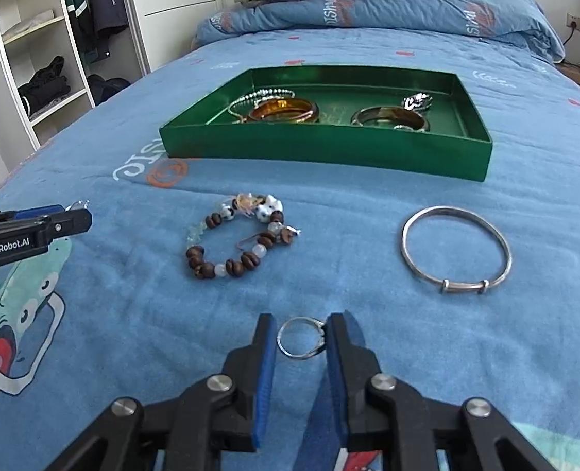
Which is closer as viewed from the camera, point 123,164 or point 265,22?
point 123,164

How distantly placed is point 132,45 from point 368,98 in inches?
56.92

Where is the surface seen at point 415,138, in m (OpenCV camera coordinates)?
(0.092, -0.071, 0.211)

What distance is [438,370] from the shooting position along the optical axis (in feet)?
0.39

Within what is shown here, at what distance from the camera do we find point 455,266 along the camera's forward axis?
158 mm

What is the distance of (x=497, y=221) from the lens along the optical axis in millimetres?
179

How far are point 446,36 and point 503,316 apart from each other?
1.10 m

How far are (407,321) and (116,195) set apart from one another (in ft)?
0.90

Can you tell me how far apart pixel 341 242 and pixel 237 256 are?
0.205 ft

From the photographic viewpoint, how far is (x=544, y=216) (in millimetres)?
174

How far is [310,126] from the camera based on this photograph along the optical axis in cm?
23.4

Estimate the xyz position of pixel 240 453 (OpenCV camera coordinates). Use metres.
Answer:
(-0.021, 0.090, 0.107)

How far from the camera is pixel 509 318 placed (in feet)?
0.42

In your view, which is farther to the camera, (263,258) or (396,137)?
(396,137)

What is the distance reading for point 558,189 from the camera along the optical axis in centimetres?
19.5

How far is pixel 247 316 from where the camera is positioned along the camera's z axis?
6.16 inches

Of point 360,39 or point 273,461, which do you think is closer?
point 273,461

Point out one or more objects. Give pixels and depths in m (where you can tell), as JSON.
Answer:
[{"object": "green tray", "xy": [322, 155], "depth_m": 0.248}, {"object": "open wardrobe", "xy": [44, 21]}, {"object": "beaded bracelet", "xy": [237, 243]}, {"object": "small silver ring", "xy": [300, 338]}, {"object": "plain silver bangle", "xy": [456, 250]}]
